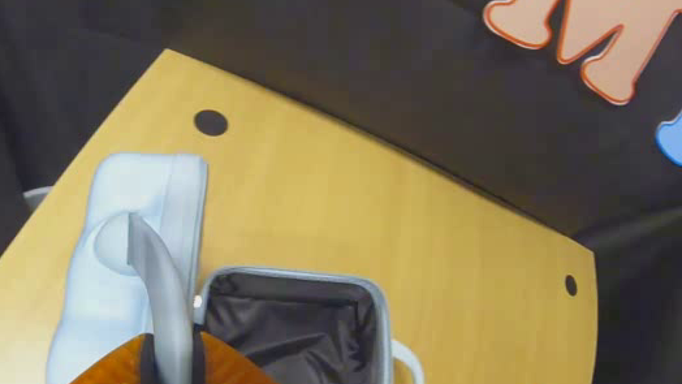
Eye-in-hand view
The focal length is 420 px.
(1) At what distance from the camera does the point at (300, 145) appear in cm? Leave out the unit.
Solution: 64.6
(2) Say whether the point at (266, 180) is located less than 30 centimeters from the camera that shot this. (yes/no)
Solution: No.
(3) From the camera's point of view, which is nearer: the point at (78, 124) or the point at (130, 344)?
Solution: point at (130, 344)
